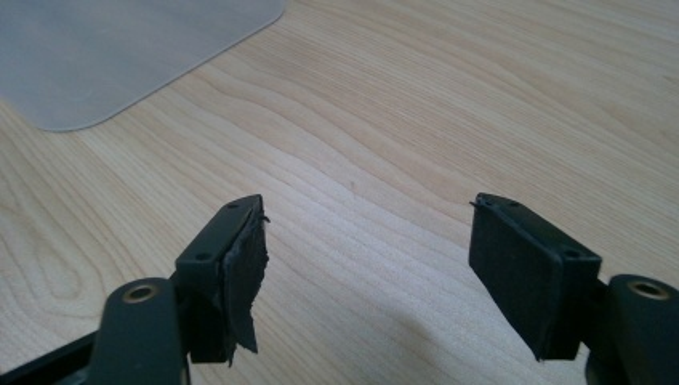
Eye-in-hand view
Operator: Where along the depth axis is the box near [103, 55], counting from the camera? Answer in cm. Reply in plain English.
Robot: The depth at the box near [103, 55] is 21.2 cm.
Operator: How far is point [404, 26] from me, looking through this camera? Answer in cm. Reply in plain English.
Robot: The camera sees point [404, 26] at a depth of 23.9 cm.
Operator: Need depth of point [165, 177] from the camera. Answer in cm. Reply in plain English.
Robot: In this image, the depth of point [165, 177] is roughly 16.1 cm.
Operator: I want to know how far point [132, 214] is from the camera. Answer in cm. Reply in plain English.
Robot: The z-distance from the camera to point [132, 214] is 14.9 cm.
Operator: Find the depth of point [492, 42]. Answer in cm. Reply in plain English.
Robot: By my estimate, point [492, 42] is 23.1 cm from the camera.
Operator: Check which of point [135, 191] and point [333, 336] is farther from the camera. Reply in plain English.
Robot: As for point [135, 191] and point [333, 336], the farther away is point [135, 191].
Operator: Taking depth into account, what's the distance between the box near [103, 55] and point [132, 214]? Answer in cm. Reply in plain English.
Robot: The box near [103, 55] and point [132, 214] sit about 12.6 cm from each other.
